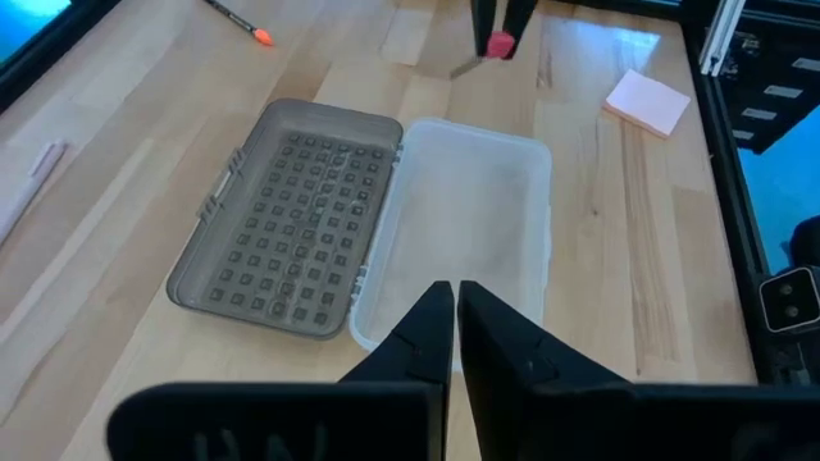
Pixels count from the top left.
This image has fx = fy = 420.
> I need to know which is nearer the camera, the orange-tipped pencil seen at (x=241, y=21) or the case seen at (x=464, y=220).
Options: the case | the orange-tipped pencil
the case
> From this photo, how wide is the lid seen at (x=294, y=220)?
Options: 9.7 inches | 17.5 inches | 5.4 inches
5.4 inches
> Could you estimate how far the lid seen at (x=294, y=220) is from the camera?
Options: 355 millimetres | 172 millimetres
355 millimetres
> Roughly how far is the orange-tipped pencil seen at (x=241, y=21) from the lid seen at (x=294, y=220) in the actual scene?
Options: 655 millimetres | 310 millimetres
310 millimetres
